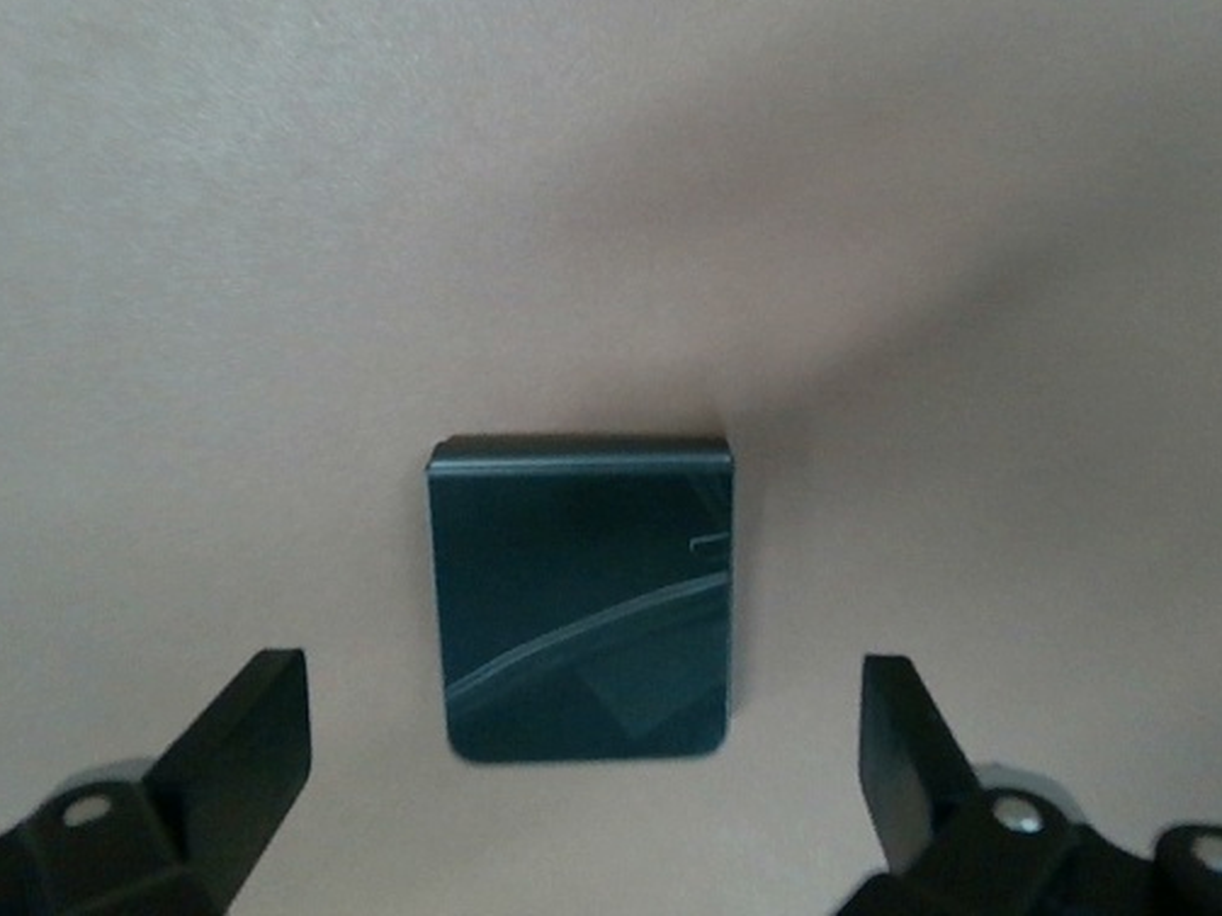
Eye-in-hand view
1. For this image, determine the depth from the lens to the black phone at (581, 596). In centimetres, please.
22.1 centimetres, roughly.
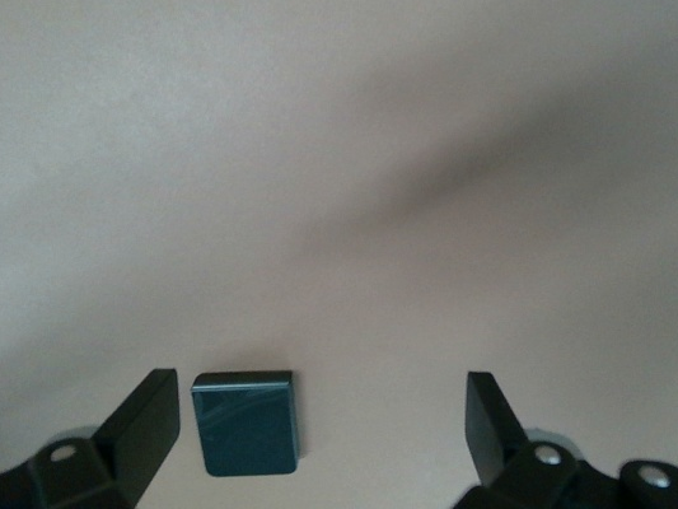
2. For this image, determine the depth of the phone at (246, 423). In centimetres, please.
35.9 centimetres, roughly.
